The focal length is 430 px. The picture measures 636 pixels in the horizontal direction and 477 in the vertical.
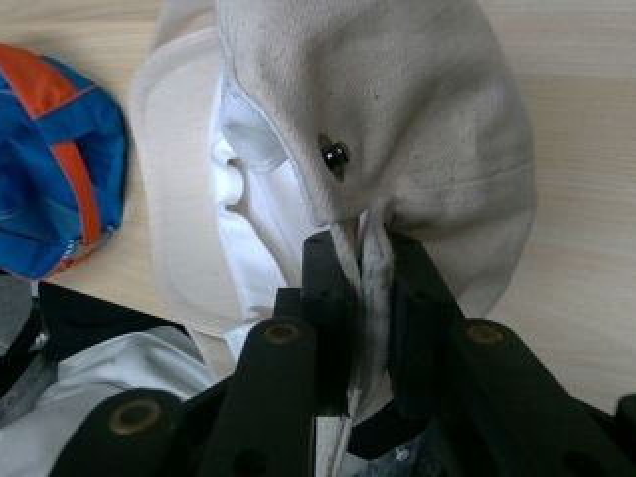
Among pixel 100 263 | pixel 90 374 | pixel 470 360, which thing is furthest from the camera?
pixel 90 374

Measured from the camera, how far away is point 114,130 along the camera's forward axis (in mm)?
307

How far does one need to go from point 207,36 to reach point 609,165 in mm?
222

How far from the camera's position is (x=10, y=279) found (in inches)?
56.04

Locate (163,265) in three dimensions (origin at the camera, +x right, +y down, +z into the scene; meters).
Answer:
(-0.115, 0.020, 0.324)

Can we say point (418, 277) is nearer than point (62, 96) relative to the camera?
Yes

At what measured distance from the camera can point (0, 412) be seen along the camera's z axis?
0.483 meters

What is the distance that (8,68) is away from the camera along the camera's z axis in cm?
28.5

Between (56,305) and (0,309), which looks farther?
(0,309)

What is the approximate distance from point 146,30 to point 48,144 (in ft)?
0.329

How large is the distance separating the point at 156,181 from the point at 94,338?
286 millimetres

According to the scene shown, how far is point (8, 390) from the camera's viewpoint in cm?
53.5

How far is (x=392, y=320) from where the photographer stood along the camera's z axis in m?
0.083

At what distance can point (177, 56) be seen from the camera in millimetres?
257

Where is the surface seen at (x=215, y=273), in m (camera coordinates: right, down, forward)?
(-0.072, 0.025, 0.307)

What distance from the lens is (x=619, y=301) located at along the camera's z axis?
0.212 meters

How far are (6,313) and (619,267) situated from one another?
1.711 m
